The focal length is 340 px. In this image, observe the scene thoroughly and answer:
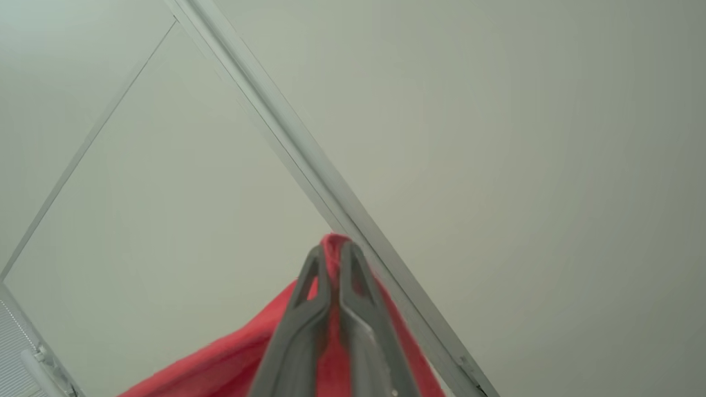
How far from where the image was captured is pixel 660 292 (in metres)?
0.444

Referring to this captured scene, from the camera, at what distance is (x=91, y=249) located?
0.760 meters

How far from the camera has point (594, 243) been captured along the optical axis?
460mm

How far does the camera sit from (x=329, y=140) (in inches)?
21.51

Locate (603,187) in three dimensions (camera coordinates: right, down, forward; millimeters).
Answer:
(316, -13, 447)

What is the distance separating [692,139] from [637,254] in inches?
5.87

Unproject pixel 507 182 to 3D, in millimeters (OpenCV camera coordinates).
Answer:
(210, -22, 480)

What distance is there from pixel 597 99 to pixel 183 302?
799 mm

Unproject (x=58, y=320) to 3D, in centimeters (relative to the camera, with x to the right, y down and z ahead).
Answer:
(-82.6, 34.0, 86.0)

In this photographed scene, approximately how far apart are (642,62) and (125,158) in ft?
2.763

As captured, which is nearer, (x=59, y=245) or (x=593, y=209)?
(x=593, y=209)

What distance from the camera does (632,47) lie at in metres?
0.413

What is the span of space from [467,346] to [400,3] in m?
0.514

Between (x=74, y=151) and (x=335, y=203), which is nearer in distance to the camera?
(x=335, y=203)

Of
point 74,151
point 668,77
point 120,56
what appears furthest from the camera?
point 74,151

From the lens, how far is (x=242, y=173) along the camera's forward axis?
59.8 cm

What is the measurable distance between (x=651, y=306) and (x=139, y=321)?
0.970 meters

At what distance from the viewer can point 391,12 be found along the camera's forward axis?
0.481m

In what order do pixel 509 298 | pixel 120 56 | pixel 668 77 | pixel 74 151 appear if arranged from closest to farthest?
pixel 668 77 < pixel 509 298 < pixel 120 56 < pixel 74 151

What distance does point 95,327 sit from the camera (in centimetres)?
81.6

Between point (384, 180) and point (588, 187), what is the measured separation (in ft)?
0.870

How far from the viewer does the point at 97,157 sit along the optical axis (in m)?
0.691

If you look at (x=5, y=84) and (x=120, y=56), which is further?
(x=5, y=84)
